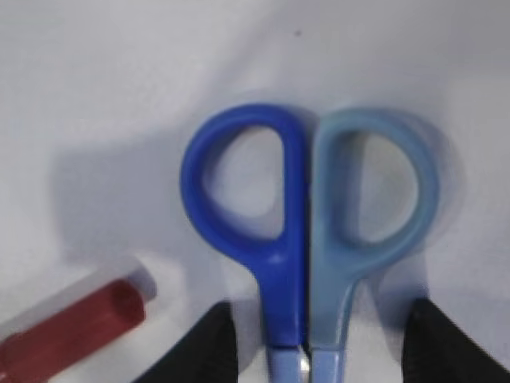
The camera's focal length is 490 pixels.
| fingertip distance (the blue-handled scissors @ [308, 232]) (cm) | 2.6 |
